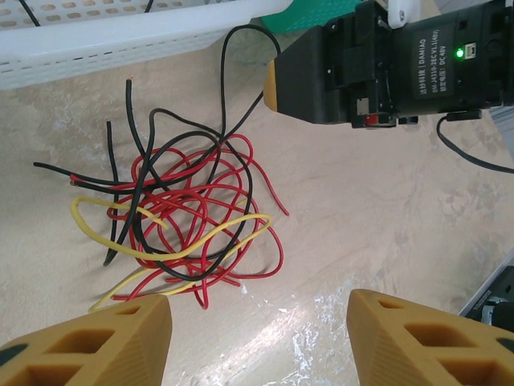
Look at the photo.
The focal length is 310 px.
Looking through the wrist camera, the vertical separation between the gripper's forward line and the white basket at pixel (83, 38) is 7.3 centimeters up.
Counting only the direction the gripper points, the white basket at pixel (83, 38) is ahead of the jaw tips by 11.2 centimeters.
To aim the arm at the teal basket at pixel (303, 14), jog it 4.7 centimeters right and 9.4 centimeters up.
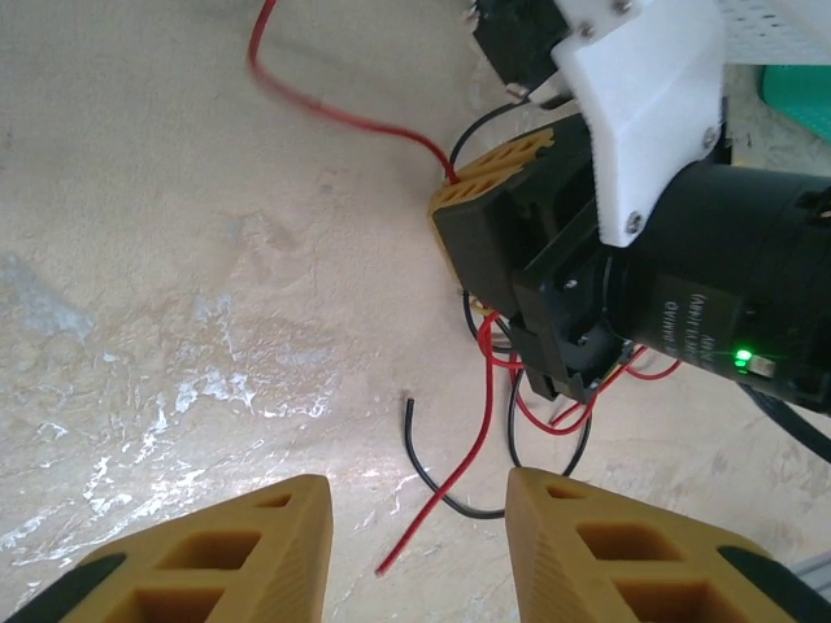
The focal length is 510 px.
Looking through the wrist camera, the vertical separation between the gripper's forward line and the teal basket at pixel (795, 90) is 5.6 centimeters up.
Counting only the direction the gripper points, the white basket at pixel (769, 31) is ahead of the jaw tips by 18.6 centimeters.
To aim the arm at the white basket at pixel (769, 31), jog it 15.7 centimeters right and 8.5 centimeters up.
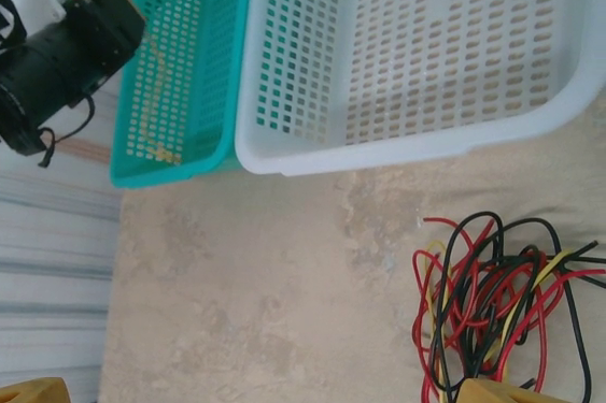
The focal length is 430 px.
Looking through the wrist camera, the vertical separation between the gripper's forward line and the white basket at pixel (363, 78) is 3.3 centimeters up.
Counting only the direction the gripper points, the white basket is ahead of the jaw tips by 37.0 centimeters.
